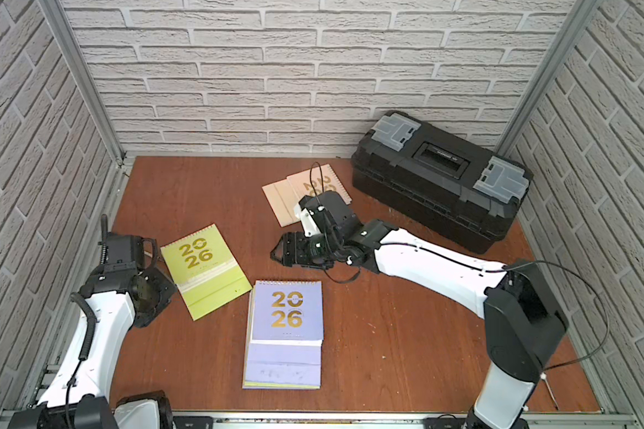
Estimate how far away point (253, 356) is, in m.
0.825
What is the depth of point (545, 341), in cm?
48.7
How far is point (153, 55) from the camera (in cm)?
101.7
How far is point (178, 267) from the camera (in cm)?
96.0
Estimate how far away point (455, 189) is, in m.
0.935
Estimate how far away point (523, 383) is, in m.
0.498
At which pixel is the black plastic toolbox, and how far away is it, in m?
(465, 193), 0.928 m
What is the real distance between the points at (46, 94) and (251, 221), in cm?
56.7
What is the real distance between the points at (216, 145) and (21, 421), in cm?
93.3
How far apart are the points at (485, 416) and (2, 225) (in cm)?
92.4
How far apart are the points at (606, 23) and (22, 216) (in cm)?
130.1
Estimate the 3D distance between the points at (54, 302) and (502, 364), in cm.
94.6
